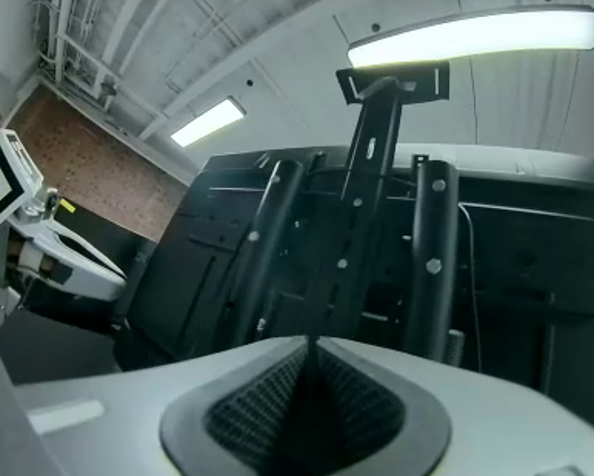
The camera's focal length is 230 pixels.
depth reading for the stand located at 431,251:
0.2 metres
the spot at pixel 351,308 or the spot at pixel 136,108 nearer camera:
the spot at pixel 351,308
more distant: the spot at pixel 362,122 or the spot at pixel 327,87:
the spot at pixel 327,87
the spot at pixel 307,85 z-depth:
1.6 metres
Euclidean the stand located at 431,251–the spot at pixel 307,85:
1.9 metres
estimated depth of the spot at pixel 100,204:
2.6 metres
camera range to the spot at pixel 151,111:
2.4 metres
